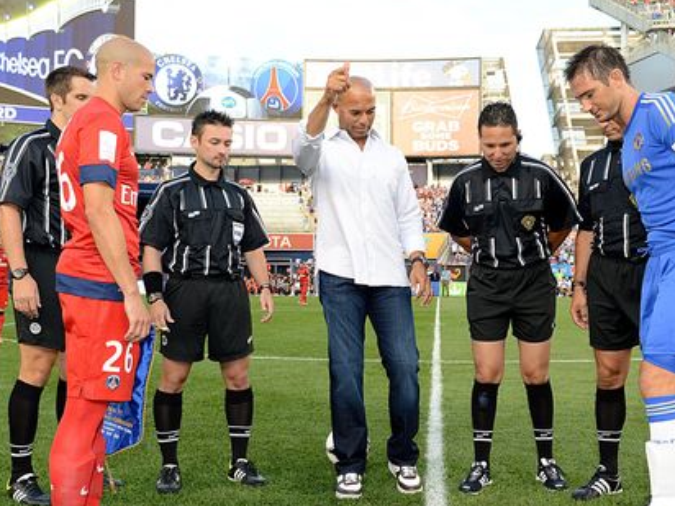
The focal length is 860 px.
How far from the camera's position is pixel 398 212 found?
16.5ft

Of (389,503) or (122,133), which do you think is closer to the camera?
(122,133)

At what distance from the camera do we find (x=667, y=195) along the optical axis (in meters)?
3.89

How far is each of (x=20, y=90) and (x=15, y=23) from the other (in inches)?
133

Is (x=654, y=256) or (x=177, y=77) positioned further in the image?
(x=177, y=77)

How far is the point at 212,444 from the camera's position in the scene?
618 centimetres

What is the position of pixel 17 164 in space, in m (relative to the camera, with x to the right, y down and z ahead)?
(-1.76, -0.49, 4.83)

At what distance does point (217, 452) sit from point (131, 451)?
1.94 ft

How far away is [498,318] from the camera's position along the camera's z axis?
5036mm

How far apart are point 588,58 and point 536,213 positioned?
121 cm

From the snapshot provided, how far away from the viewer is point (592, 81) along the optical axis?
159 inches

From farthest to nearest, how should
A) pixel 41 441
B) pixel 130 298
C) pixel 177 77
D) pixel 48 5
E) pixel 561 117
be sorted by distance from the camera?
pixel 561 117 → pixel 177 77 → pixel 48 5 → pixel 41 441 → pixel 130 298

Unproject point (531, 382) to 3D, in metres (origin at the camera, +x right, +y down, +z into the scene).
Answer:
(1.15, 0.77, 5.08)

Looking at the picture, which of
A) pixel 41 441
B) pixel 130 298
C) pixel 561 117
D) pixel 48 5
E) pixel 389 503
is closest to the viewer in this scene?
pixel 130 298

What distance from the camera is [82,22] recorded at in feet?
150

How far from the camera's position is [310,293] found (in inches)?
1753

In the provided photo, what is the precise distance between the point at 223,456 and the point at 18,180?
224 cm

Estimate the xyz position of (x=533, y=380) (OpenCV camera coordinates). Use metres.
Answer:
(1.16, 0.76, 5.07)

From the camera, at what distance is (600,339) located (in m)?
4.85

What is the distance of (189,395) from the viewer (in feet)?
28.4

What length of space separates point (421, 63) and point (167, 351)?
55.3m

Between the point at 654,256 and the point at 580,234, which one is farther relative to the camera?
the point at 580,234

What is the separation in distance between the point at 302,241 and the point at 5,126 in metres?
16.9
